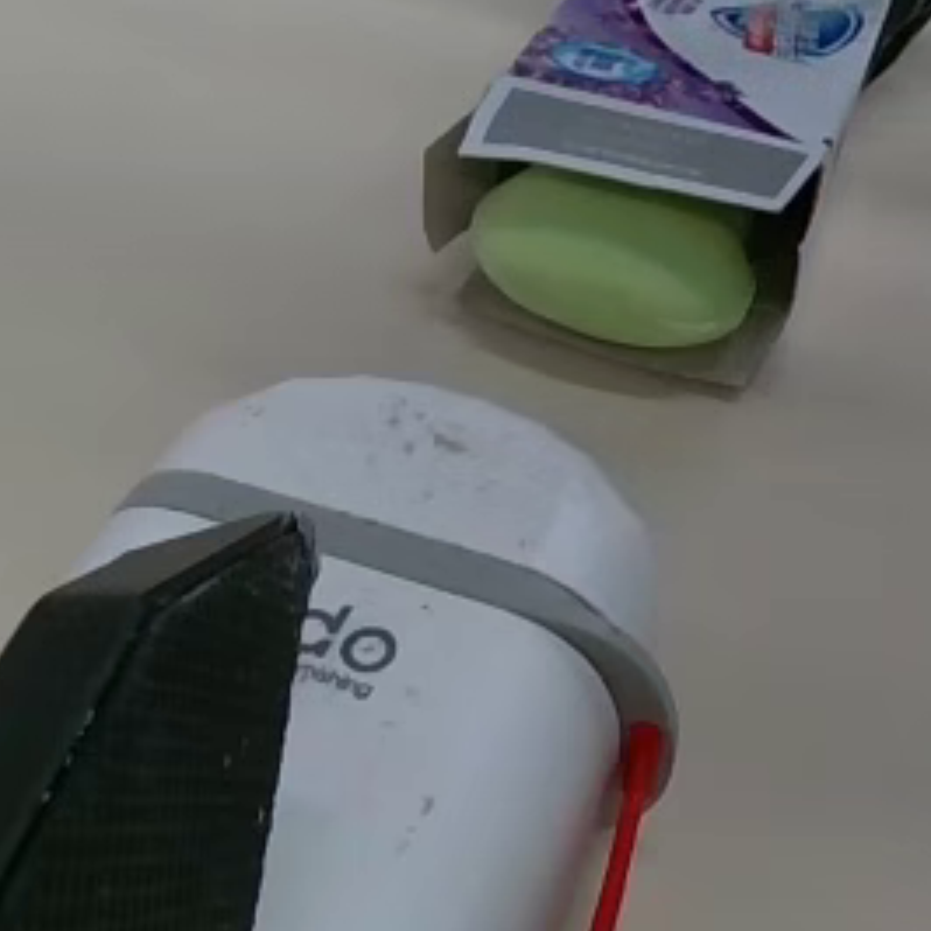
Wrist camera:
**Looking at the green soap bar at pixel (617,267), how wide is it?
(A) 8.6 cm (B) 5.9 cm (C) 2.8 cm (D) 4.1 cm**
(C)

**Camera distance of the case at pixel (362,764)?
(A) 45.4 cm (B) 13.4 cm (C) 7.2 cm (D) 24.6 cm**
(B)

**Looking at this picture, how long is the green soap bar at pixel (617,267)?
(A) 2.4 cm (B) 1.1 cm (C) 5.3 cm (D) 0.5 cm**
(C)

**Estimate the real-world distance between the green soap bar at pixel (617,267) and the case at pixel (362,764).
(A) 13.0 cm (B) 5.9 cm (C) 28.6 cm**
(A)

